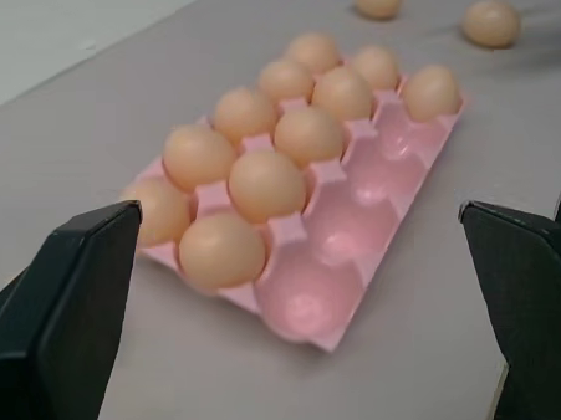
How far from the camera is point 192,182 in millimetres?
262

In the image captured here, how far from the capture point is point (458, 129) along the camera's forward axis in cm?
35.9

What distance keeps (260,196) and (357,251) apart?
0.061m

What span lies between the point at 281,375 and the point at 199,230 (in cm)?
7.5

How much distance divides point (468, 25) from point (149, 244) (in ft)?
1.207

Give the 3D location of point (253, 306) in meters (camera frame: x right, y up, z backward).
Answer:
(-0.012, -0.041, -0.211)

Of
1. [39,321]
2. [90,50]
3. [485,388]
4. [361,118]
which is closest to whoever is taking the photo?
[39,321]

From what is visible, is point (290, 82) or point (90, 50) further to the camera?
point (90, 50)

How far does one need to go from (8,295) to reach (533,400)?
3.23 inches

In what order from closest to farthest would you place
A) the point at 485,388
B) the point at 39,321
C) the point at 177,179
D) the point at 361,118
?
the point at 39,321 → the point at 485,388 → the point at 177,179 → the point at 361,118

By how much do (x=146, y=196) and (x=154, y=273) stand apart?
46mm

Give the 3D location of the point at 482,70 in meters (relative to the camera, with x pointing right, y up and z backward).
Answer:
(0.171, 0.119, -0.418)

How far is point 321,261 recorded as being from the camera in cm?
24.3

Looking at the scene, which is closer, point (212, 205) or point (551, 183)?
point (212, 205)

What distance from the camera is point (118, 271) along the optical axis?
86 mm

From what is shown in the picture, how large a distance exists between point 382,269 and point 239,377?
9.7 cm

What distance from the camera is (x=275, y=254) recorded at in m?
0.235

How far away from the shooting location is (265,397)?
0.214 metres

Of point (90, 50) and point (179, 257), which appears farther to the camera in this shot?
point (90, 50)

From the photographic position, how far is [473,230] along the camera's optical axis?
10.0cm

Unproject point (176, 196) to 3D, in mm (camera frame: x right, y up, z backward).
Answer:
(-53, 7, -246)

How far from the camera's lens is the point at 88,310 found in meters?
0.071

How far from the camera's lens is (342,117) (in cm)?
30.3
